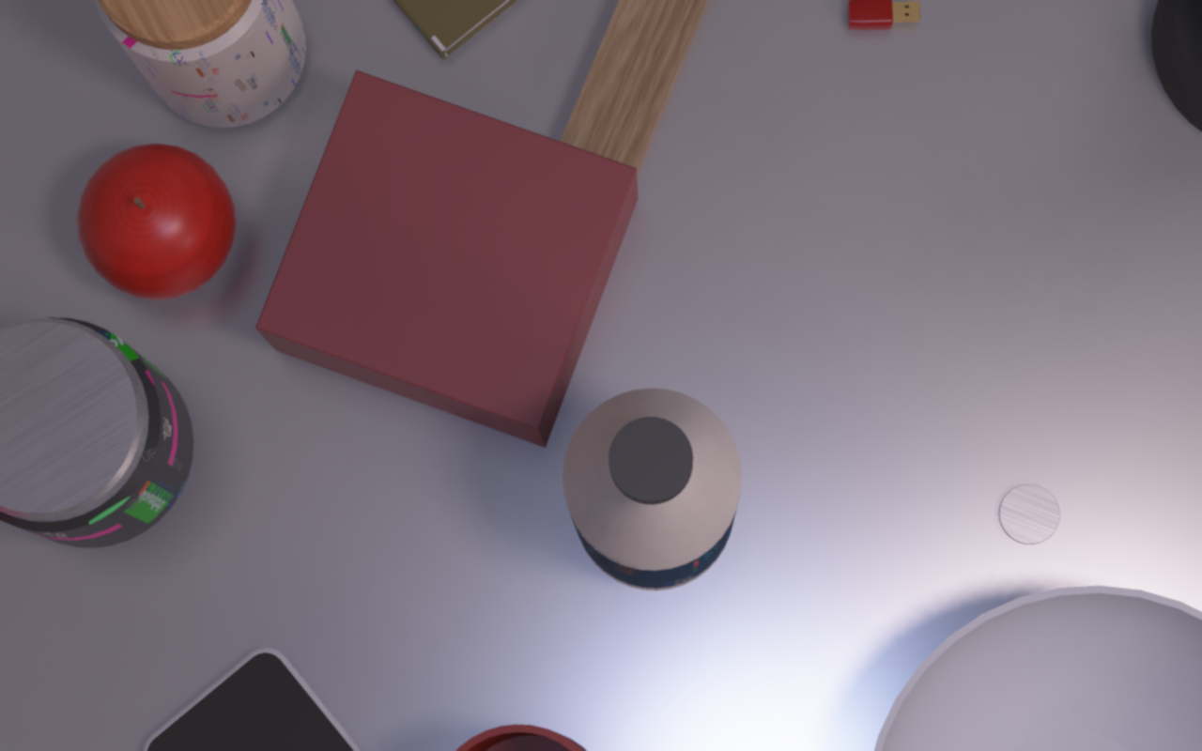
distance the bottle at (653, 487) and the plug at (881, 14)
Measure in cm. Just the number.
29.9

Determine the distance from the box at (450, 258) to the jar at (86, 435). Measure in cm. Just the number.
16.3

If I'm looking through this camera, how far away is the bottle at (653, 487), in cm? Just the number.
90.7

